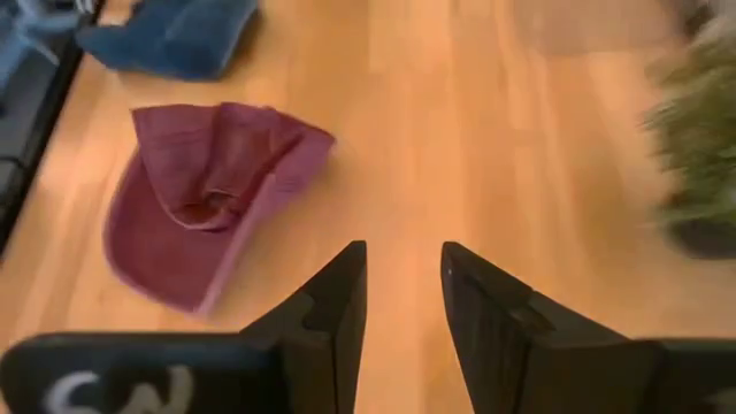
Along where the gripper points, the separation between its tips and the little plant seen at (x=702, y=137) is 5 inches.
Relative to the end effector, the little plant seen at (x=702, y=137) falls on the right.
